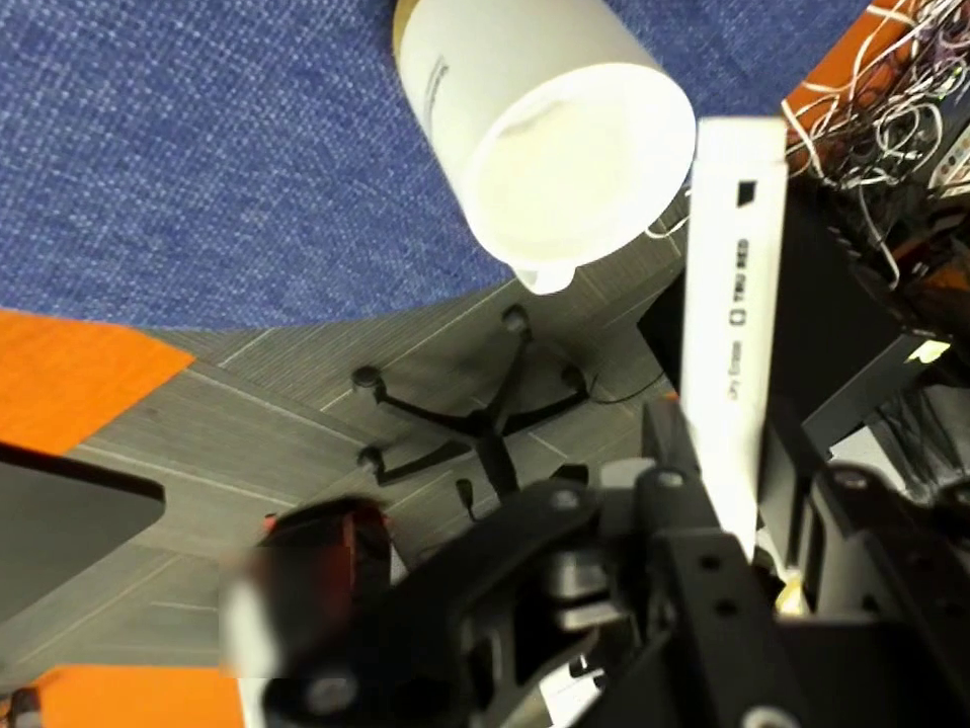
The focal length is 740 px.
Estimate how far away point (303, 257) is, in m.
0.381
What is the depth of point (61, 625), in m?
2.137
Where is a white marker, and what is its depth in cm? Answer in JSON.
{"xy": [731, 294], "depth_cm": 14.8}
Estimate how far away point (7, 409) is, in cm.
139.3
